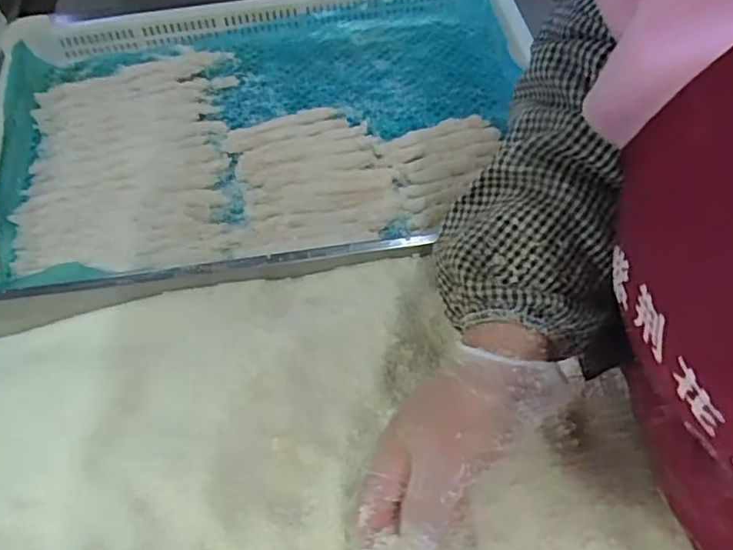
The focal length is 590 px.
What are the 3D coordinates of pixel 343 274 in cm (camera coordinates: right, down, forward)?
(-2.0, -0.1, 49.4)

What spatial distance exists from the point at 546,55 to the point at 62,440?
0.428m

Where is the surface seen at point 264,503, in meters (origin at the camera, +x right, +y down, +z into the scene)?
(-0.068, 0.152, 0.395)

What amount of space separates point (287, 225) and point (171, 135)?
0.179 meters

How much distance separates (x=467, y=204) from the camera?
36.6 cm

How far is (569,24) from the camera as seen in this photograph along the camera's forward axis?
1.185ft

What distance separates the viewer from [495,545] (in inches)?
15.97

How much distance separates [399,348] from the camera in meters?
0.454

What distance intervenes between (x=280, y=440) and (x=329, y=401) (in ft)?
0.147

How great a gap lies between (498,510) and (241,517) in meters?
0.174

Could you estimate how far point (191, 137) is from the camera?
62.6cm

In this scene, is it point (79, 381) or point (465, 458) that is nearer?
point (465, 458)

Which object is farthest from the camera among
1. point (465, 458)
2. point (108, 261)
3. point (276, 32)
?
point (276, 32)

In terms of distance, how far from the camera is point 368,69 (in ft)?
2.287

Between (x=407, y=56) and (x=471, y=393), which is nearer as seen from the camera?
(x=471, y=393)

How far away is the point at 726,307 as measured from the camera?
216 mm

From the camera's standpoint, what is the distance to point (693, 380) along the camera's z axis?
0.229 meters

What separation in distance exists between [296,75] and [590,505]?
1.761 ft

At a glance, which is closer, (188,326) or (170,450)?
(170,450)

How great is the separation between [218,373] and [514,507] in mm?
225

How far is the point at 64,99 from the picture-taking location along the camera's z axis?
0.654 metres

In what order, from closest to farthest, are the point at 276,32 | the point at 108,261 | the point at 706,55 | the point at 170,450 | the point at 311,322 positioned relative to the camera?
the point at 706,55
the point at 170,450
the point at 311,322
the point at 108,261
the point at 276,32

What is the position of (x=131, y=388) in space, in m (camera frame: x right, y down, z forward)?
(-0.179, 0.086, 0.442)
